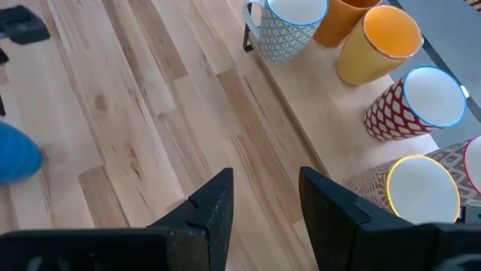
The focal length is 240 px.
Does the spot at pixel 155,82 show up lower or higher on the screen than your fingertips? higher
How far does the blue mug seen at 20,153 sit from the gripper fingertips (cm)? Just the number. 36.3
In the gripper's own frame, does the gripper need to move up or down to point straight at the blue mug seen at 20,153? down
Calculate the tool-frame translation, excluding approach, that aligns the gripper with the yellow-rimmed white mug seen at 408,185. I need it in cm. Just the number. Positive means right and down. (16.5, 8.6)
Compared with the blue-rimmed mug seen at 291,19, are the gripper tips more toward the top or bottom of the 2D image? bottom
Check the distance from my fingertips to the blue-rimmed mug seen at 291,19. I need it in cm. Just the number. 28.2
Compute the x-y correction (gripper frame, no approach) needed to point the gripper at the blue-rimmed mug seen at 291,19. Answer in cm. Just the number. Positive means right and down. (5.0, -8.8)
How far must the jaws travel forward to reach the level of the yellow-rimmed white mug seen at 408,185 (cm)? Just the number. 13.0
